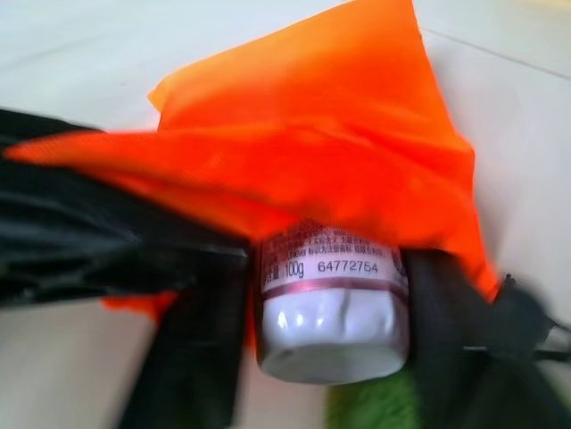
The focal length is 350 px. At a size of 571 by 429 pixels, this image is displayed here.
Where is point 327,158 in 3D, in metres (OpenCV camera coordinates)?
(0.010, -0.011, 0.073)

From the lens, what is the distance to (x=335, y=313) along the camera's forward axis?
6.5 cm

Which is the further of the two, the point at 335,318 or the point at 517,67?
the point at 517,67

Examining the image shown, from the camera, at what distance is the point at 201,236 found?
6.9 cm

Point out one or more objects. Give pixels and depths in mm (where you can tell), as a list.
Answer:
- white tube (332, 305): 65 mm
- green tag (366, 407)
- orange fabric (339, 134)

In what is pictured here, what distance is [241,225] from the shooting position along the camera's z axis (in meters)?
0.075

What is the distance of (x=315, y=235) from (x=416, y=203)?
0.072 ft

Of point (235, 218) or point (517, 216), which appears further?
point (517, 216)

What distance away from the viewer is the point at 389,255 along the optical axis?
0.071m

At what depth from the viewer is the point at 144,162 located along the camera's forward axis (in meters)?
0.066

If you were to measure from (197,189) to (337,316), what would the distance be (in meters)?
0.036

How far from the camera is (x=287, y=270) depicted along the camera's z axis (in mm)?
72

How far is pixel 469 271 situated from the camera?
0.074 metres

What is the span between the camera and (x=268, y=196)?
7.1 centimetres

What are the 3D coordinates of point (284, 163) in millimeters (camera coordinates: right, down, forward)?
(1, -10, 71)

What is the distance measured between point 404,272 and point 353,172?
0.023 meters

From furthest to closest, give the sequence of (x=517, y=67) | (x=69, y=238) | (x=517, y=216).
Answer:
(x=517, y=67)
(x=517, y=216)
(x=69, y=238)

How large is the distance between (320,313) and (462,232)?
0.036m
